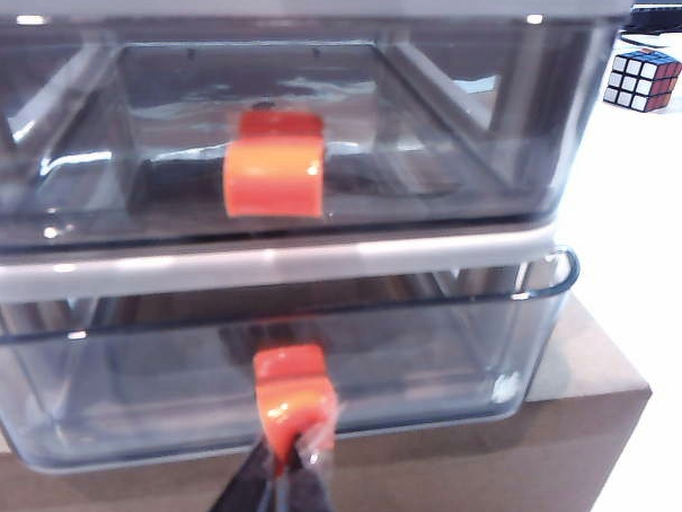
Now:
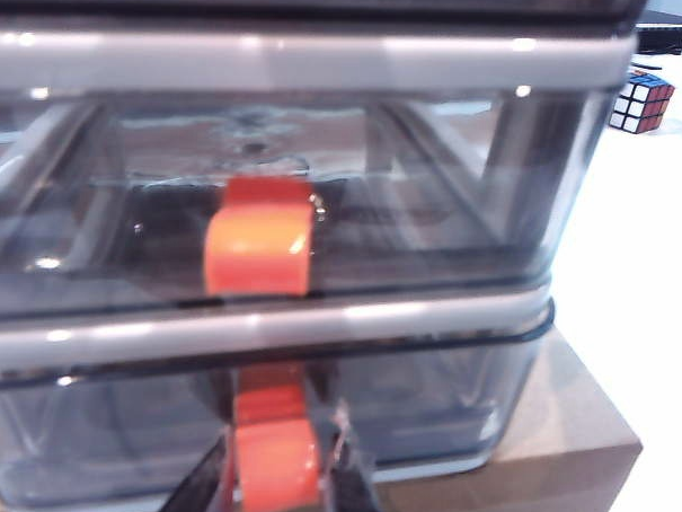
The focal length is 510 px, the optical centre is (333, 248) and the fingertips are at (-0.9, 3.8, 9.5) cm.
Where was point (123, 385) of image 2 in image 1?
[143, 337]
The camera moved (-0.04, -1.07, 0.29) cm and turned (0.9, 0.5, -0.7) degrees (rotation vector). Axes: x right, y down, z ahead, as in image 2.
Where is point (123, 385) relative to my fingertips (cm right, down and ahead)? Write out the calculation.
Match in image 1: (143, 337)
Lens distortion: small
With the camera's turn undone = (143, 337) rotated by (-0.9, -0.5, 0.7) degrees = (136, 343)
Shift in y = 343 - 385 = -42 px
Pixels from centre = 343 - 248 = 95 px
Depth = (focal length * move down - pixels from centre * move ahead) / shift = (510 * (-1.07) - 95 * 0.29) / (-42) = (-545.7 - 27.55) / (-42) = -573.25 / (-42) = 13.6 cm
Right of the camera = (x - centre x) * depth / focal length = (123 - 333) * 13.6 / 510 = -5.6 cm
Down from the camera = (y - centre y) * depth / focal length = (385 - 248) * 13.6 / 510 = 3.7 cm
Offset = (right, down, depth) - fingertips = (-5.6, 3.7, 13.6) - (-0.9, 3.8, 9.5) = (-4.7, -0.1, 4.1) cm
Is that point where the fingertips would close? no
